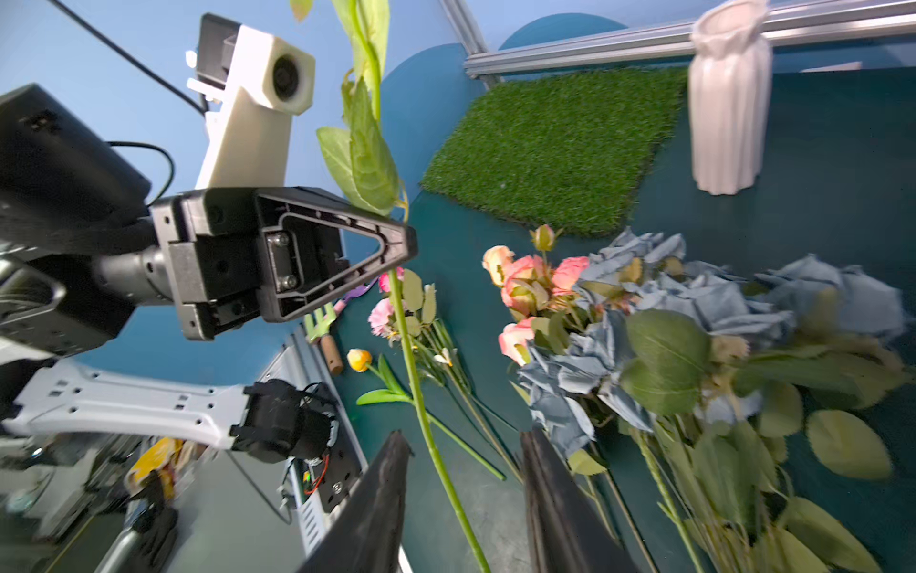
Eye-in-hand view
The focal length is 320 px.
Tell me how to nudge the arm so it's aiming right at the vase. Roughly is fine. 236 mm right / 104 mm up
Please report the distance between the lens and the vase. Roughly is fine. 279 mm
